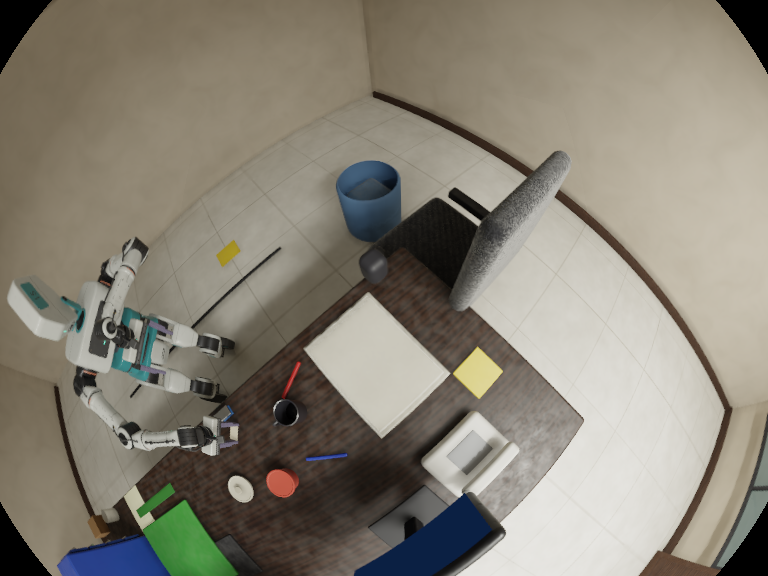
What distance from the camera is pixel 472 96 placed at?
2.034 metres

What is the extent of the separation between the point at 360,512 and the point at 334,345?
0.611m

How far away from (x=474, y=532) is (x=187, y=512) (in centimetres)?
115.1

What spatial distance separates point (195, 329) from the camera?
5.791 feet

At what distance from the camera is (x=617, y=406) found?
130.0 centimetres

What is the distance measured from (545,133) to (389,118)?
1771mm

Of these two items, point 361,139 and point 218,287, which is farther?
point 361,139

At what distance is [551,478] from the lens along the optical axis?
1.181m

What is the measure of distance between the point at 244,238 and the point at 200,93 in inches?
61.60

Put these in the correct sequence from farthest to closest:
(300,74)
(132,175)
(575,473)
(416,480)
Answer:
(300,74)
(132,175)
(575,473)
(416,480)

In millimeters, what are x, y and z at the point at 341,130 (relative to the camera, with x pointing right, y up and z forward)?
(-486, 1803, 2640)

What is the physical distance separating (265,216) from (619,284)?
10.629ft

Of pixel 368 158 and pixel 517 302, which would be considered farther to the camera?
pixel 368 158

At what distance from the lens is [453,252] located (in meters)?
1.240

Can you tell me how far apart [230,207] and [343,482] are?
2.556 meters

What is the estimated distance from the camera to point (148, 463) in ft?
4.182

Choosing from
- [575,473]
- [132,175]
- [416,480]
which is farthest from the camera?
[132,175]

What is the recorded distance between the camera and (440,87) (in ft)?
7.256

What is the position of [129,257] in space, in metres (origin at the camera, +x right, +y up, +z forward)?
(-0.784, 0.094, 0.544)

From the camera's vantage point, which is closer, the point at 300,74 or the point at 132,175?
the point at 132,175

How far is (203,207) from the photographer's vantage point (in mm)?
2331

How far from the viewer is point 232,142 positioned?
7.372 feet

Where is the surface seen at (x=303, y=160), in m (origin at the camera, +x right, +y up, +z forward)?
(-0.838, 1.327, 2.453)
